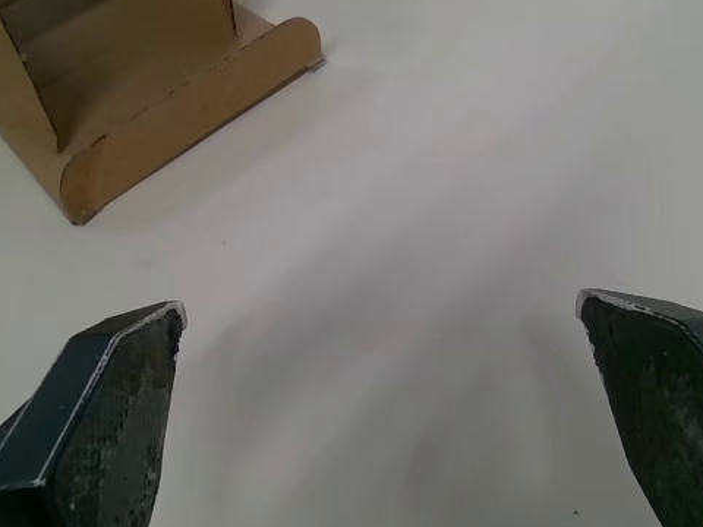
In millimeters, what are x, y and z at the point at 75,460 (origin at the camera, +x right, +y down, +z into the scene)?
(-30, 21, 60)

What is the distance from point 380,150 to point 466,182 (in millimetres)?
27

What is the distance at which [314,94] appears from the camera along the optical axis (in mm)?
185

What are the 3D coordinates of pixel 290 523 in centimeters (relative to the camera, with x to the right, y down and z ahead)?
(-1.2, 5.3, 11.4)

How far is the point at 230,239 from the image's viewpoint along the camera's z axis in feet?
0.51

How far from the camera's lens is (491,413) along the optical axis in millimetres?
123

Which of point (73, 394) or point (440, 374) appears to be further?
point (440, 374)

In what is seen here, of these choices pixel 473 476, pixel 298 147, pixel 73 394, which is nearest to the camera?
pixel 73 394

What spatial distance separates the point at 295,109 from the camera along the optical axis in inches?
7.17

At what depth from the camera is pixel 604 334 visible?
9.5 cm

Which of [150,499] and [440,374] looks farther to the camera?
[440,374]

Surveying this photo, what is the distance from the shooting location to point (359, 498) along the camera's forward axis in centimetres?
11.6

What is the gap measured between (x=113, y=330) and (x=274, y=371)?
0.06m

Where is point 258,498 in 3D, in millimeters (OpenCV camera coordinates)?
(-19, 49, 116)

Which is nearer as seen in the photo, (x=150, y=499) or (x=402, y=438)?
(x=150, y=499)

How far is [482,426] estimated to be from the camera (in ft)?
0.40

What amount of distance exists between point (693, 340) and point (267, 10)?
18.6 centimetres

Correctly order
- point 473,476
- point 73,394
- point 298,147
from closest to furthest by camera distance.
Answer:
point 73,394 < point 473,476 < point 298,147

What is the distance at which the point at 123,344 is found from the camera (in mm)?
74

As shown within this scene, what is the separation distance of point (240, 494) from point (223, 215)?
7.7 centimetres

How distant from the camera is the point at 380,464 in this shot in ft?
0.39
